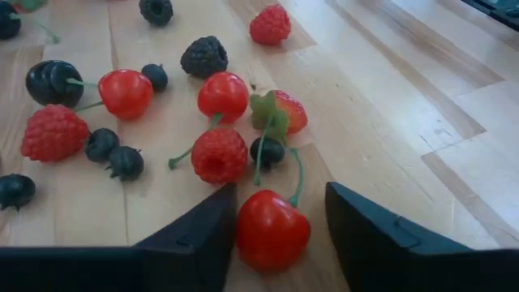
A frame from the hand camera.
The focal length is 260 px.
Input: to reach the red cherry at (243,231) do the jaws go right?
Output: no
